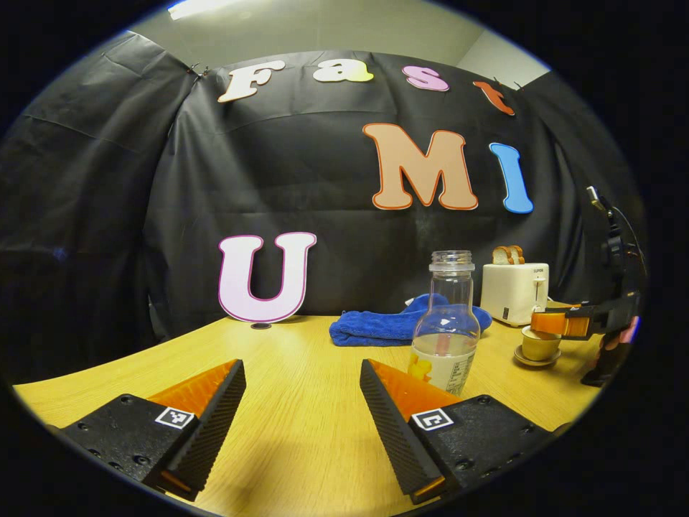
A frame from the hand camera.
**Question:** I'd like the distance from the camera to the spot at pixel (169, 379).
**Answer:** 22.1 cm

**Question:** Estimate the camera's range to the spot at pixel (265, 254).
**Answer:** 74.3 cm

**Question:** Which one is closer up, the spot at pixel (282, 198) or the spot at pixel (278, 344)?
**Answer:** the spot at pixel (278, 344)

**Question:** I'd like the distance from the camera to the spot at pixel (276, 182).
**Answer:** 73.4 cm

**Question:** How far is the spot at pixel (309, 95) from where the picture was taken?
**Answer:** 69.6 cm

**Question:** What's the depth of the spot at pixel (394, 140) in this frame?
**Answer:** 66.1 cm

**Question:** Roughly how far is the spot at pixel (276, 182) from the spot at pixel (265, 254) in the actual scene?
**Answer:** 29.1 cm

